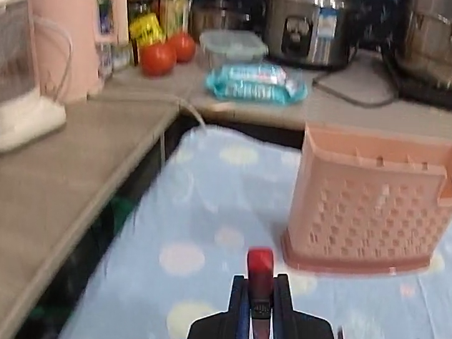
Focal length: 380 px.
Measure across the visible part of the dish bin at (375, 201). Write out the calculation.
Real size ~ 15.6 cm
Edges: (365, 274), (381, 135)
Apparent size = sqrt((381 - 365)**2 + (274 - 135)**2) = 140 px
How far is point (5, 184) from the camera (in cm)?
40.7
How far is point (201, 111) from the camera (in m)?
0.710
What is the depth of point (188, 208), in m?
0.471
